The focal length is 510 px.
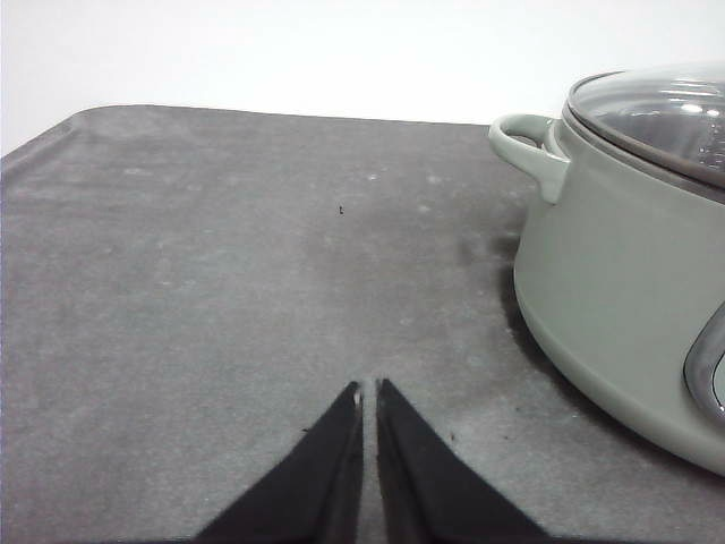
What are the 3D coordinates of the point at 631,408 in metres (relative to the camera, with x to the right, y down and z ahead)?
(0.119, 0.064, 0.242)

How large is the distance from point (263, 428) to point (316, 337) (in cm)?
7.5

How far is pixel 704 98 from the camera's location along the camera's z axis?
338mm

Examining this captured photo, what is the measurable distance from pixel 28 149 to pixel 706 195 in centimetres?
62.2

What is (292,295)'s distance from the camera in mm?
359

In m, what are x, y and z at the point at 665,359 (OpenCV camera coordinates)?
(0.122, 0.038, 0.220)

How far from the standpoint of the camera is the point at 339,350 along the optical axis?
1.026 feet

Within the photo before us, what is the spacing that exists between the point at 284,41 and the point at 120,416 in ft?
1.796

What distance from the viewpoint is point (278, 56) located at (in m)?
0.676

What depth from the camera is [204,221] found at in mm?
442

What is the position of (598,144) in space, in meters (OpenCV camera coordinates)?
(0.101, -0.058, 0.236)

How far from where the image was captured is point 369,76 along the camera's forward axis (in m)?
0.693

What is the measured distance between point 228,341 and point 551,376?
0.637 feet

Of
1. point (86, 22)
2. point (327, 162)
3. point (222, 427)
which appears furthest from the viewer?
point (86, 22)

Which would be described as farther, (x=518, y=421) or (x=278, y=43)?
(x=278, y=43)

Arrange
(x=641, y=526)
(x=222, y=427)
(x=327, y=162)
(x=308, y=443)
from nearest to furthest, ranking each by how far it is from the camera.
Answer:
(x=308, y=443)
(x=641, y=526)
(x=222, y=427)
(x=327, y=162)

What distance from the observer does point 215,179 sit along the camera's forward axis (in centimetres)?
51.6

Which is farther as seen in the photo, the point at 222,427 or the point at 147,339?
the point at 147,339

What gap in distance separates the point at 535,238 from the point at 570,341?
6.4cm

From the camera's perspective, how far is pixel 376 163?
58.1 cm

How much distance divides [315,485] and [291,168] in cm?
50.0

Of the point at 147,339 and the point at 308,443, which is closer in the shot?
the point at 308,443

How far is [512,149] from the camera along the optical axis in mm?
269
